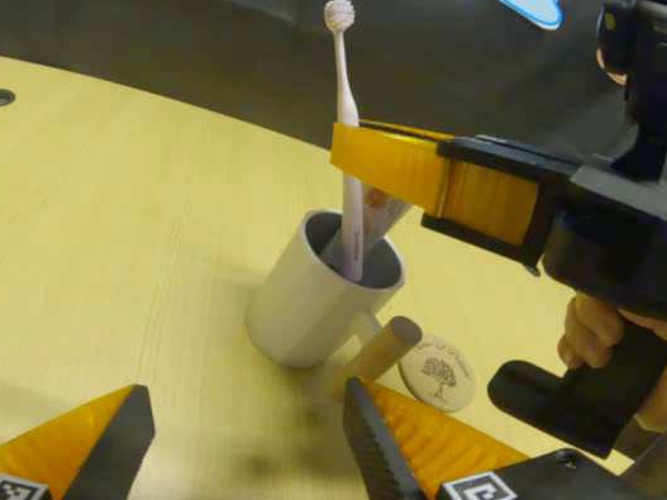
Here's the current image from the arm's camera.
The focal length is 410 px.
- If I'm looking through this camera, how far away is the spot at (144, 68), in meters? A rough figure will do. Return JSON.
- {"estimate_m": 0.50}
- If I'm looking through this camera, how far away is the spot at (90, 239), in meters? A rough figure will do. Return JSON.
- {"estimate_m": 0.30}
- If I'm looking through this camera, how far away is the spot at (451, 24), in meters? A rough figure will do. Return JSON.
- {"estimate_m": 0.51}
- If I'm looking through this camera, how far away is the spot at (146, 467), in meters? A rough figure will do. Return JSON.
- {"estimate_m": 0.20}
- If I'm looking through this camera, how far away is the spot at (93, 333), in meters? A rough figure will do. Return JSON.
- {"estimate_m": 0.24}
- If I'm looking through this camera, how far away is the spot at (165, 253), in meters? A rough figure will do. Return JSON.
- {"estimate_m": 0.33}
